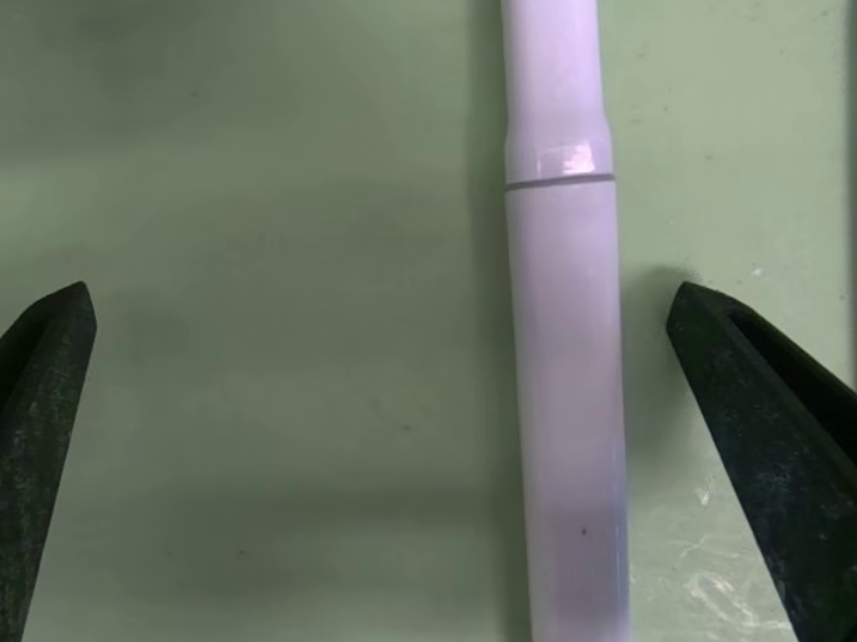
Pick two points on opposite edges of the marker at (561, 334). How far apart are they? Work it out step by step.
Real size ≈ 1.5 cm
Endpoints: (514, 336), (620, 332)
Size in the image = √((620 − 514)² + (336 − 332)²) = 106 px
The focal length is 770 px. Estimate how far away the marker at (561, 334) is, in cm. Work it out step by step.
Depth = focal length × real size / size in the image = 770 × 1.5 / 106 = 10.9 cm
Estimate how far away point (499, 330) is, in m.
0.12
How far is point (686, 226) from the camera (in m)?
0.12
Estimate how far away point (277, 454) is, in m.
0.13
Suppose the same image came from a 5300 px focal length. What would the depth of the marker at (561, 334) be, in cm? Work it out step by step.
Depth = focal length × real size / size in the image = 5300 × 1.5 / 106 = 75.0 cm
